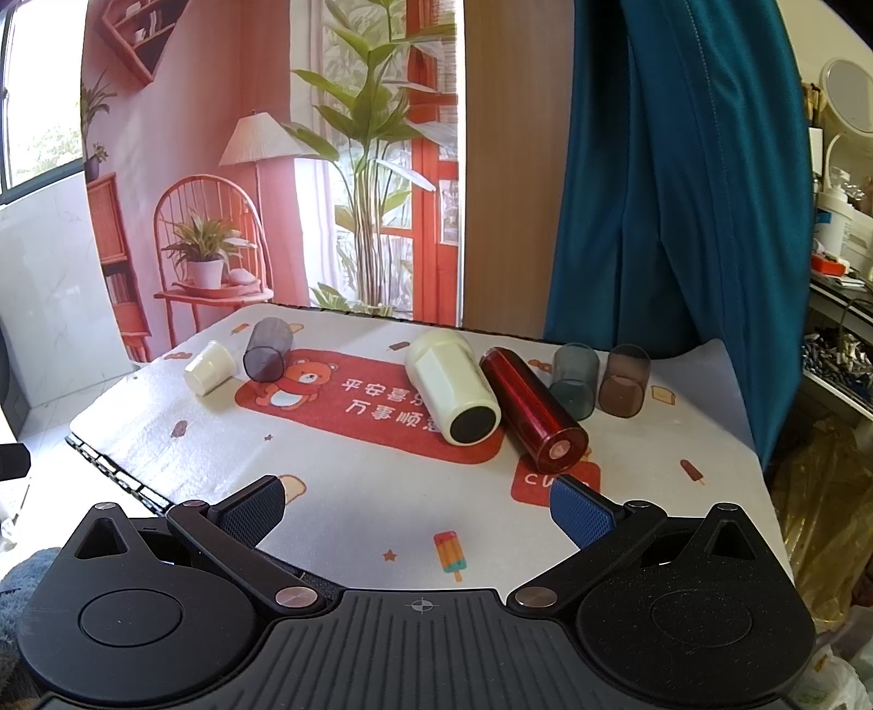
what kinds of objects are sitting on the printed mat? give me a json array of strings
["small white cup", "see-through tinted cups", "cream bottle with a black base", "shiny red bottle"]
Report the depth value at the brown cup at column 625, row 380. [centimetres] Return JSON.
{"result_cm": 46.3}
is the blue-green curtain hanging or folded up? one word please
hanging
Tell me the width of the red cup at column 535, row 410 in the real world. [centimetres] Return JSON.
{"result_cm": 5.9}
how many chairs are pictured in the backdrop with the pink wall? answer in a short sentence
there's one chair pictured.
